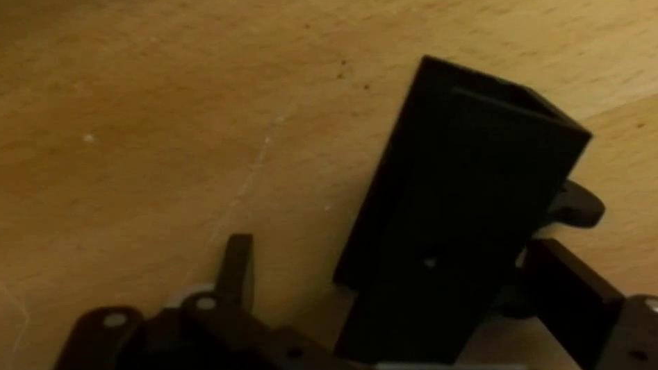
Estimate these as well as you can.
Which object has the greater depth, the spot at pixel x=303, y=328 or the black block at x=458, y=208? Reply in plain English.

Of the spot at pixel x=303, y=328 and the black block at x=458, y=208, the camera is farther from the spot at pixel x=303, y=328.

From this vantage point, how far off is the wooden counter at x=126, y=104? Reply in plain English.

From where the picture was taken, the wooden counter at x=126, y=104 is about 140 millimetres away.

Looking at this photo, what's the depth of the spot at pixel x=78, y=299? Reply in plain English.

Seen from the camera, the spot at pixel x=78, y=299 lies at a depth of 171 millimetres.

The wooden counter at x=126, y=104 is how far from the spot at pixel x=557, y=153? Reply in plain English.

Taking depth into account, the spot at pixel x=557, y=153 and the wooden counter at x=126, y=104 are 111 millimetres apart.

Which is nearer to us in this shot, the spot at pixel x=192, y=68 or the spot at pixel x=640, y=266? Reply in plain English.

In the depth comparison of the spot at pixel x=192, y=68 and the spot at pixel x=640, y=266, the closer one is the spot at pixel x=192, y=68.

